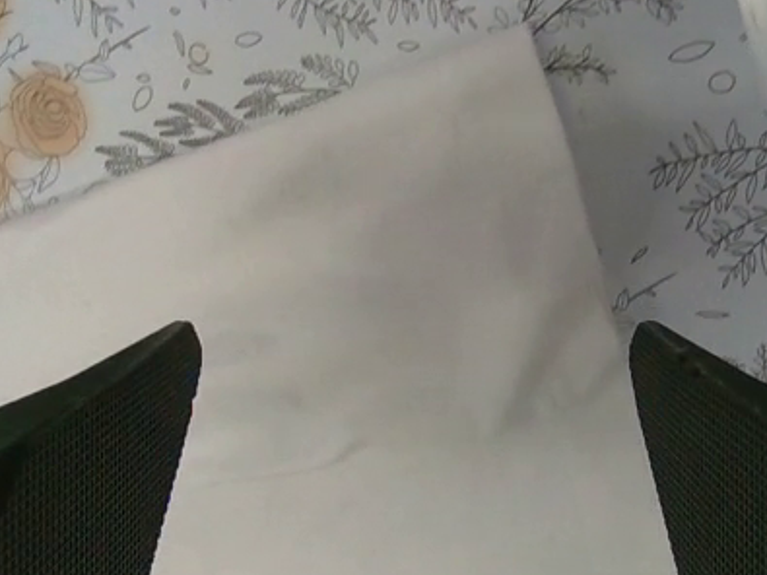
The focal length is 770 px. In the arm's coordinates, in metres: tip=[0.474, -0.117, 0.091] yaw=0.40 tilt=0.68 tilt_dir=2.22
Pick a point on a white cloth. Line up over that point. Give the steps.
White cloth: pixel (412, 511)
Going straight down, the gripper lands at: (467, 248)
Offset right in the image ≈ -0.016 m
Offset up in the image ≈ -0.090 m
Image right, in the arm's axes = (cos(yaw), sin(yaw)) = (cos(0.40), sin(0.40)) = (0.921, 0.389)
Image up, in the arm's axes = (-sin(yaw), cos(yaw)) = (-0.389, 0.921)
Move = offset right × image right + offset up × image up = -0.016 × (0.921, 0.389) + (-0.090) × (-0.389, 0.921) = (0.020, -0.089) m
New position = tip + move = (0.474, -0.117) + (0.020, -0.089) = (0.494, -0.206) m
Length of the move = √(0.020² + (-0.089)²) = 0.091 m
Lined up before moving (within 0.02 m)? 0.091 ≥ 0.02, so no
